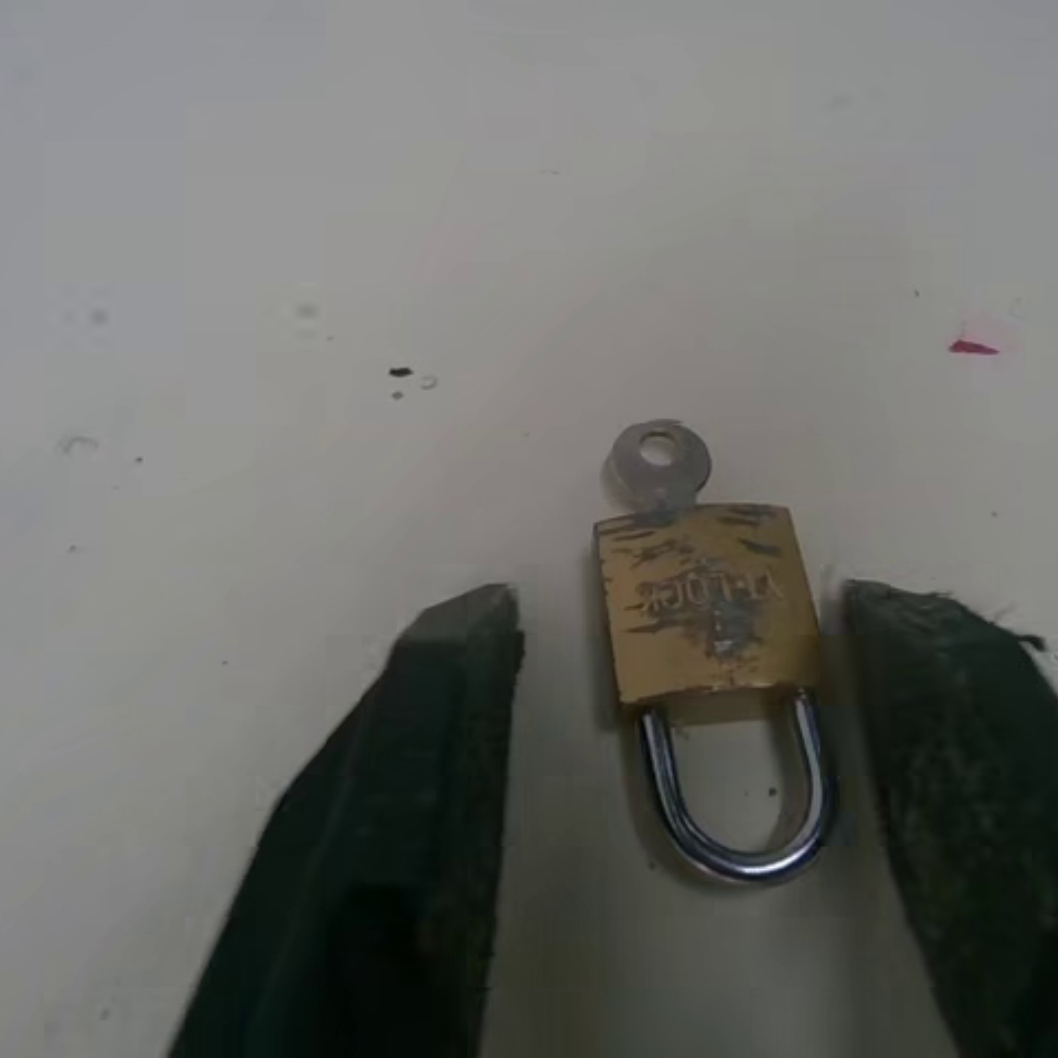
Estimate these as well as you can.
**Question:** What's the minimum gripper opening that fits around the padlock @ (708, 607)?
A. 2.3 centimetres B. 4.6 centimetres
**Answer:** A

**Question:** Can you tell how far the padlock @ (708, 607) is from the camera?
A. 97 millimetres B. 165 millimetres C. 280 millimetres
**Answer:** A

